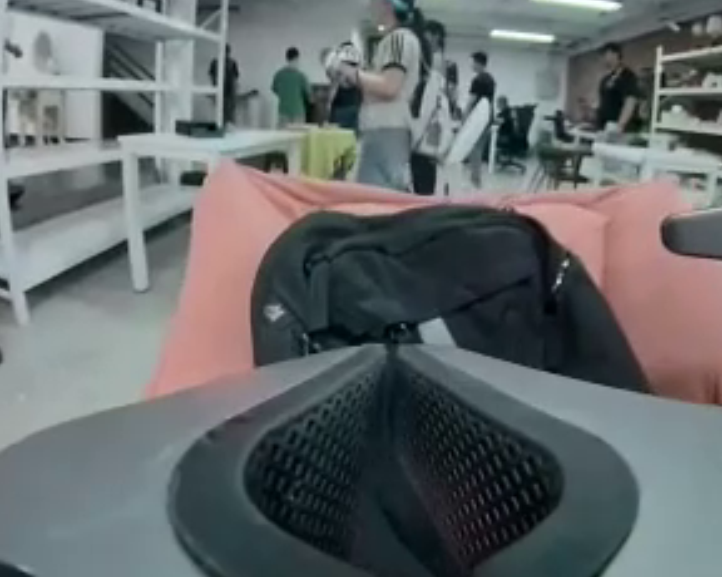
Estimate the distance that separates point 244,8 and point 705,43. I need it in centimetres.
630.6 cm
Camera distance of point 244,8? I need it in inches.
176.8 in
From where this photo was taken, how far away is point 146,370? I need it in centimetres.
134.5 cm
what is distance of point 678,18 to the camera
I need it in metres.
3.349 m
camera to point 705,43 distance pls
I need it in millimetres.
2713 mm
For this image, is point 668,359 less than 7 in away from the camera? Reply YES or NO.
NO
